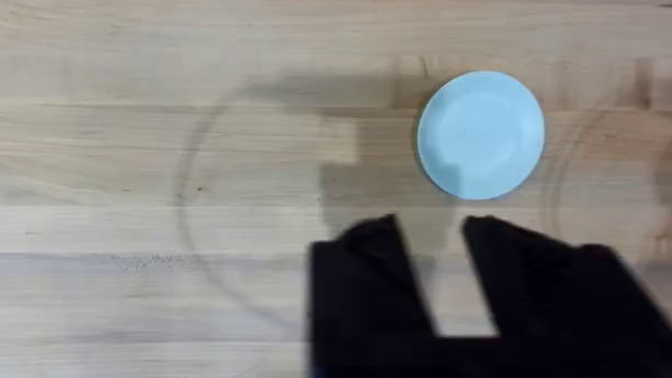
Estimate depth: the point at <357, 63>.
about 35.8 cm
Say how far the point at <521, 173> is from the blue plate @ <481, 133>. Write "absent" for anything that's not in the picture.
about 5.2 cm
